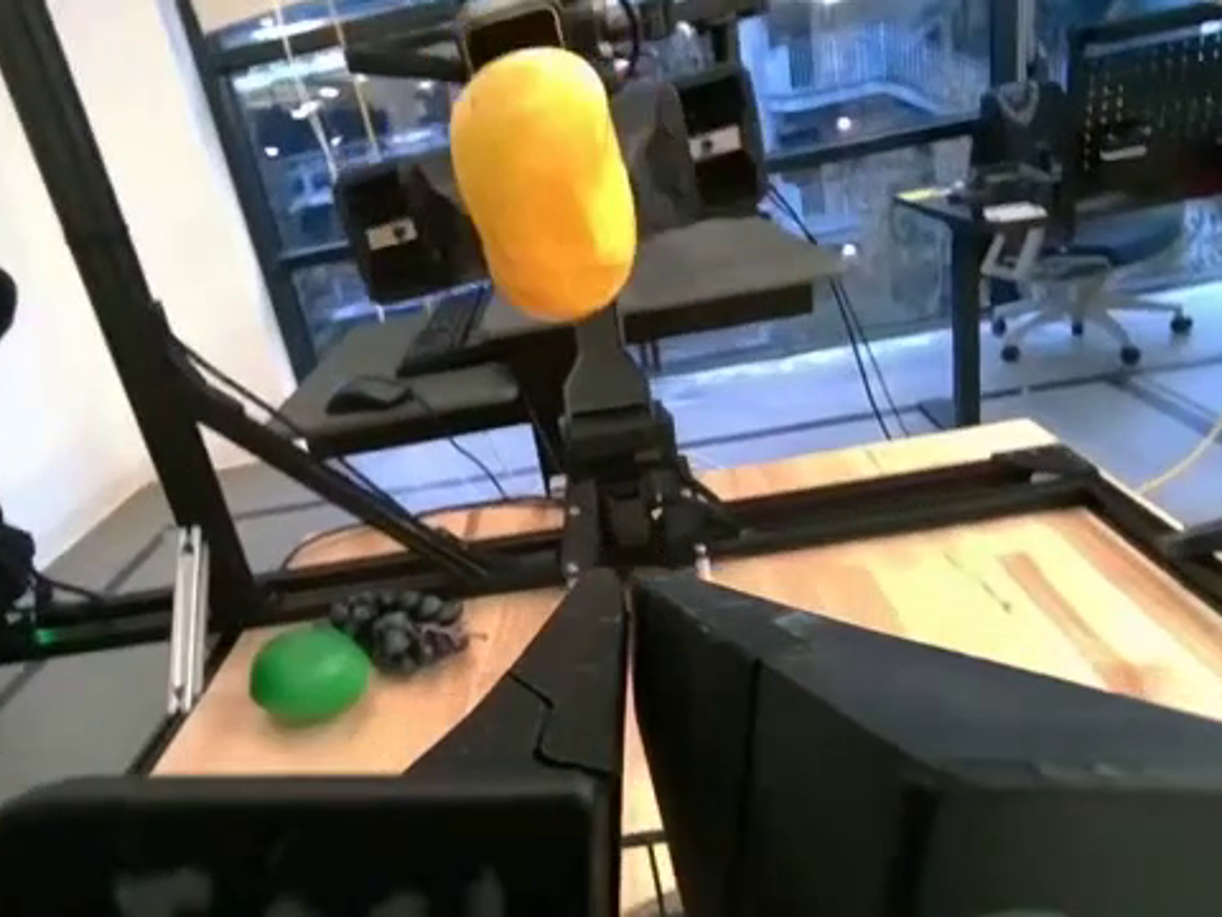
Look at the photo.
Input: How wide is the green fruit from the gripper's point of view? Measure in millimetres. Number only.
Output: 72
Input: what depth is the green fruit at
Measure in millimetres. Number only.
Output: 575
